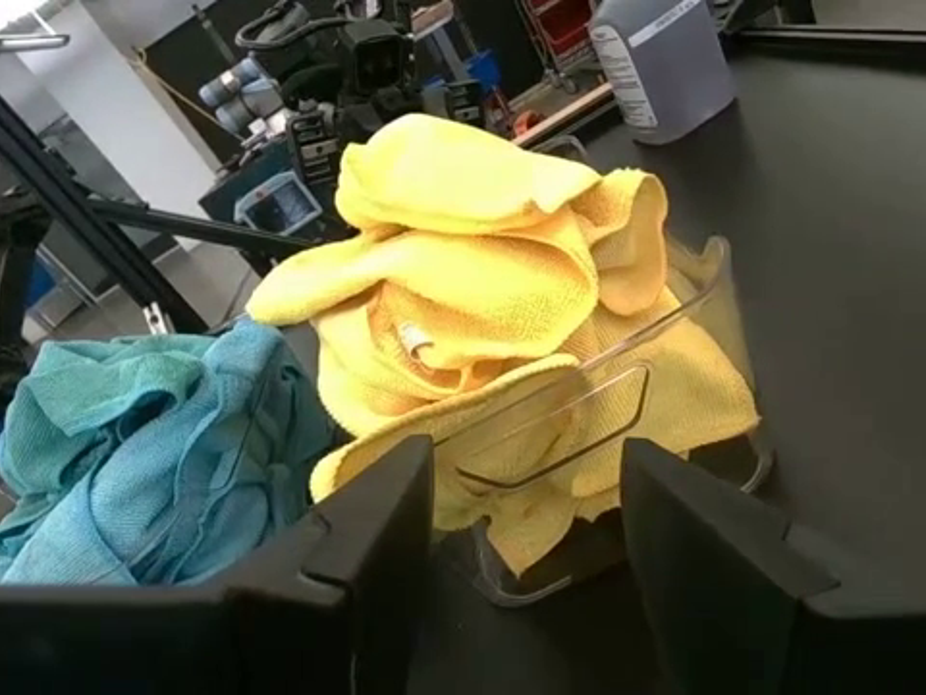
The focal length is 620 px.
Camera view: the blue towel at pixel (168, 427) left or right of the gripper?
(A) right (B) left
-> B
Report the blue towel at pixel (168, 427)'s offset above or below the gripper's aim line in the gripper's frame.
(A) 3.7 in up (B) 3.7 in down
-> B
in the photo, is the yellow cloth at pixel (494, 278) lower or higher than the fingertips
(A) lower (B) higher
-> B
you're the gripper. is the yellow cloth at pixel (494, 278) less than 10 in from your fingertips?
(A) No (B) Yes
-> B
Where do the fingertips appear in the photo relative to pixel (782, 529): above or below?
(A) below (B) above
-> B
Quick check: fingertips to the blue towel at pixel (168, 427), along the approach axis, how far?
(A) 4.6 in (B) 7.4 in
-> B
